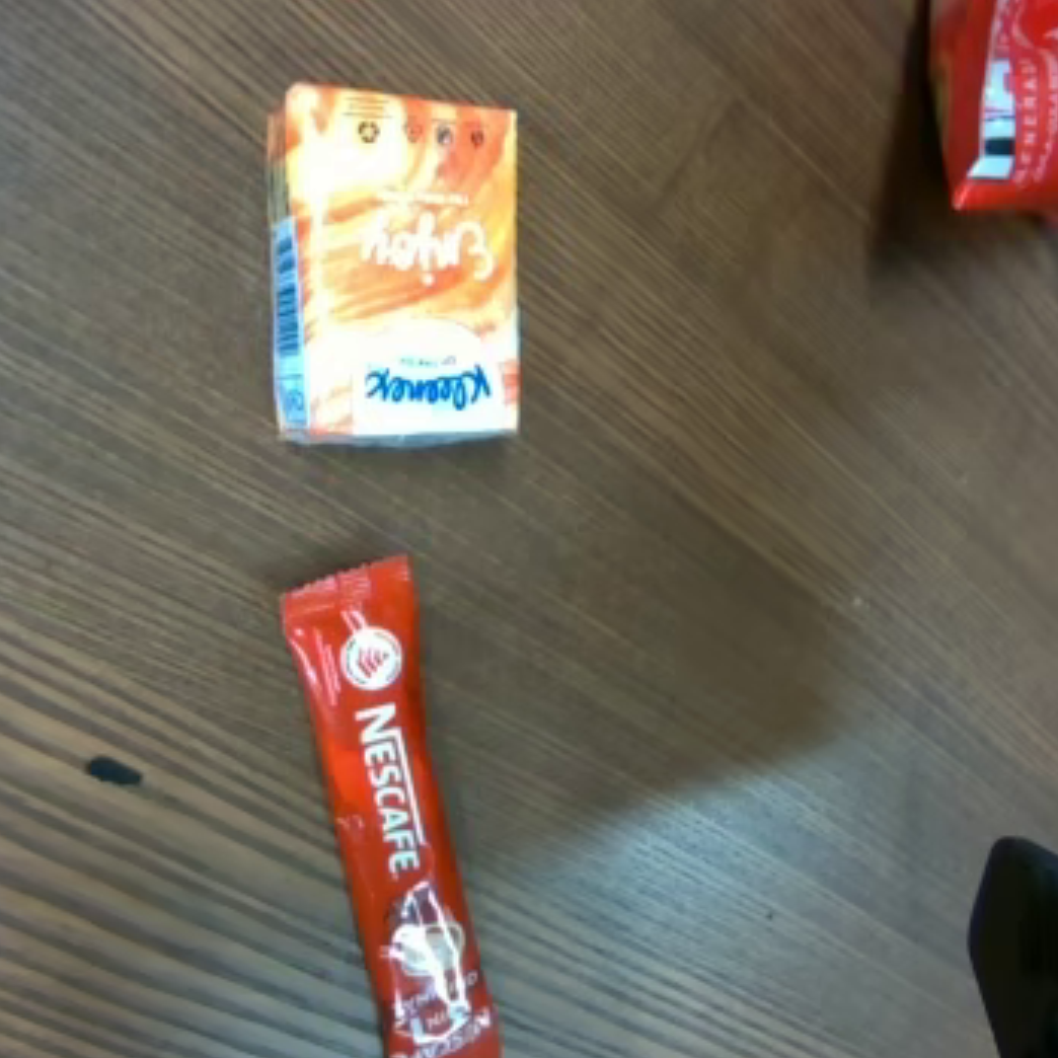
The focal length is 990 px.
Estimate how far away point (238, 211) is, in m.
0.225
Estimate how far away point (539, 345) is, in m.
0.262
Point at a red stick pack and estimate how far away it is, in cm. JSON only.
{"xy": [348, 615], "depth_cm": 23.9}
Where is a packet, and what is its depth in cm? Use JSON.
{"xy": [396, 311], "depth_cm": 21.4}
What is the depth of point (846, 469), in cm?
31.4
